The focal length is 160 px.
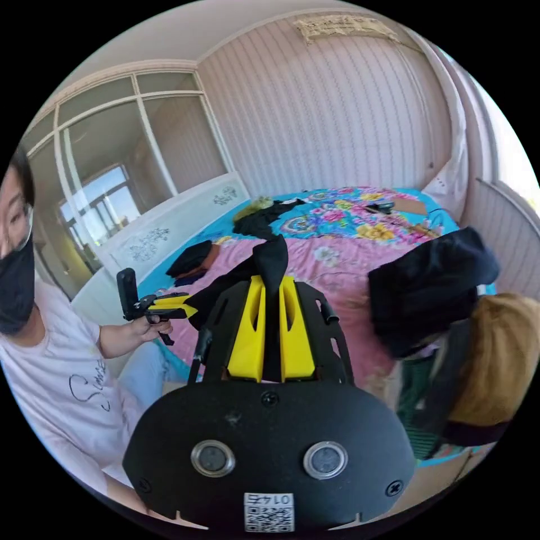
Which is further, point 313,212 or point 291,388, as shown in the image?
point 313,212

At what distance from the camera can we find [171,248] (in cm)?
137.9

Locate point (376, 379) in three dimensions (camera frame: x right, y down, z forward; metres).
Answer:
(0.281, 0.279, 0.312)

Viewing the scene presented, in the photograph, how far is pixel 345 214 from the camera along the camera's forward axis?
1.037 metres

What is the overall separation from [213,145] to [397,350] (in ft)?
8.703

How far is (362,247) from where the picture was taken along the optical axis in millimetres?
720

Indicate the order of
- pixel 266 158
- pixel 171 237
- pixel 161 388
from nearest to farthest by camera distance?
pixel 161 388 → pixel 171 237 → pixel 266 158

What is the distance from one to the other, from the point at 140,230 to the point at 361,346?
174.1cm

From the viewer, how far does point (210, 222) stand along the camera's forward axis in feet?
5.589

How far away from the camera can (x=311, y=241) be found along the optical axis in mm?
893

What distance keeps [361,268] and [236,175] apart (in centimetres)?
211.1

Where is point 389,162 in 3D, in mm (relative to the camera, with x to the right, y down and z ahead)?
(1231, -1171, 1106)

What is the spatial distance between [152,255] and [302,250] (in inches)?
52.78

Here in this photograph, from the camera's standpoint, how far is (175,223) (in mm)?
1387

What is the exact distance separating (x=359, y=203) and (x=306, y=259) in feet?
2.740

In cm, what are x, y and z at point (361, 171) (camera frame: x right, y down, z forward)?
(98.9, -113.5, 133.1)

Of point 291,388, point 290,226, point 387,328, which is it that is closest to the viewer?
point 291,388

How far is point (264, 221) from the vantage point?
50.50 inches

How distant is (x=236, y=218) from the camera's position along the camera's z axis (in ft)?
4.937

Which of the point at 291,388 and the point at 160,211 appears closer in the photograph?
the point at 291,388

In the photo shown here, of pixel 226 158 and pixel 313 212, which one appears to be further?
pixel 226 158

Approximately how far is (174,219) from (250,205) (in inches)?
31.41

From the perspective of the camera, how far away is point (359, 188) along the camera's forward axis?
139.1 centimetres
